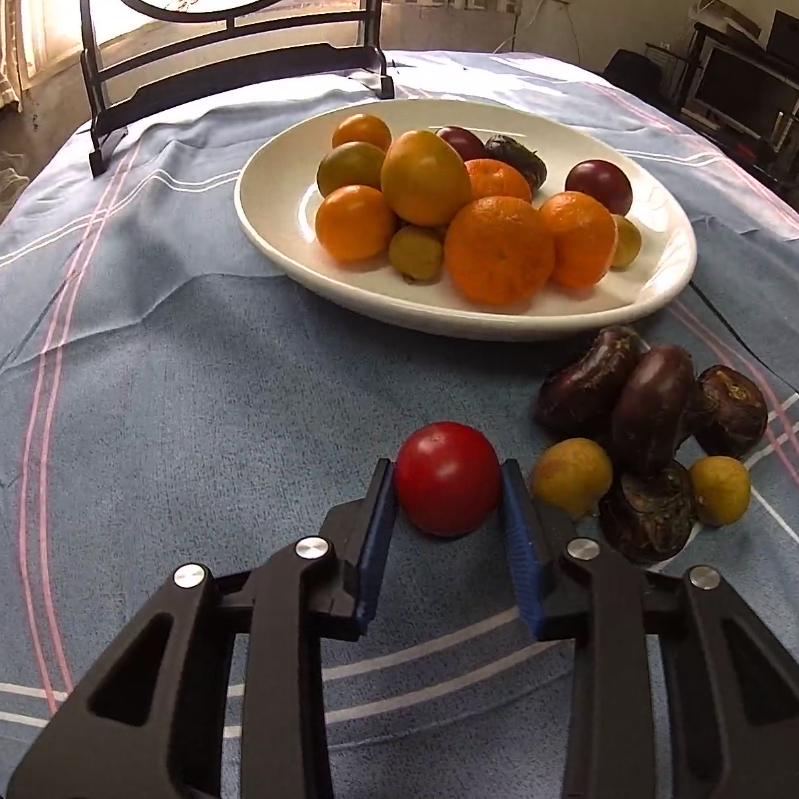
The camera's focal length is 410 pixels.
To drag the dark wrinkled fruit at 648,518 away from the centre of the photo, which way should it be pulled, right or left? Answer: right
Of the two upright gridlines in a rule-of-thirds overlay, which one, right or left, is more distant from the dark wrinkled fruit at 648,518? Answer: left
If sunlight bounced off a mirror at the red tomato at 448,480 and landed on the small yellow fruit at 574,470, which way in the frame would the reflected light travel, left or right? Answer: right
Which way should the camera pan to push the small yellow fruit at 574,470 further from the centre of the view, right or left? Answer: left
